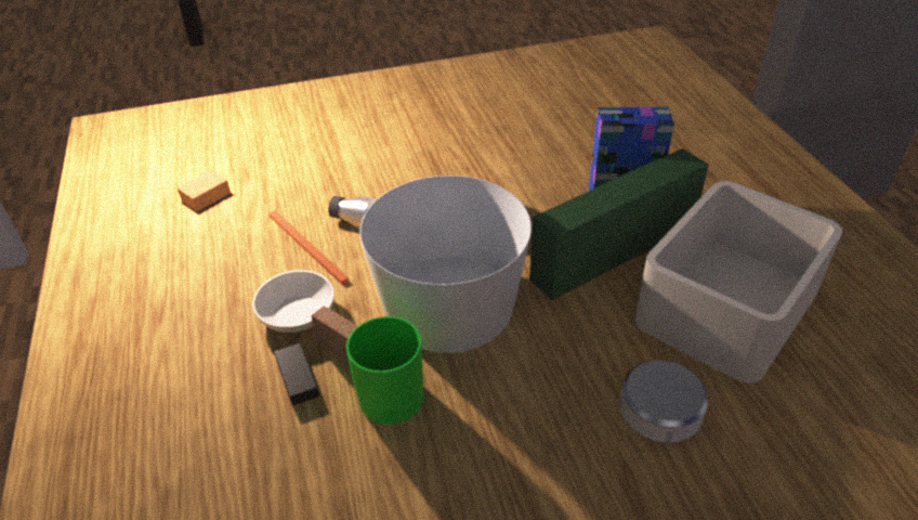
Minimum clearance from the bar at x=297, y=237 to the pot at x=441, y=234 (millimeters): 54 mm
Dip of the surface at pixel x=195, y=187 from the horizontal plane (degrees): 0°
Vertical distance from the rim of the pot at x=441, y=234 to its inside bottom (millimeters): 115 mm
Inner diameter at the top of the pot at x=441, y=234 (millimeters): 186 mm
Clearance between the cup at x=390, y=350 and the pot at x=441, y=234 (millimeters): 24 mm
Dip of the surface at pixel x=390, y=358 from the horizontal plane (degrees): 88°
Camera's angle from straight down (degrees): 48°
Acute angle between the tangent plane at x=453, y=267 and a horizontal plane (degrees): 0°
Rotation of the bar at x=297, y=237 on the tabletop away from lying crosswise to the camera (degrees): 50°
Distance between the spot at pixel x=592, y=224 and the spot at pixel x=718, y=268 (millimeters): 187 mm
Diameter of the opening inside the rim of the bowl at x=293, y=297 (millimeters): 90 mm
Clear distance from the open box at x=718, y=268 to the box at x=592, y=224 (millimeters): 28 mm
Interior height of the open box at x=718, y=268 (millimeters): 89 mm
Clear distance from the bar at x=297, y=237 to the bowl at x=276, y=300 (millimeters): 26 mm
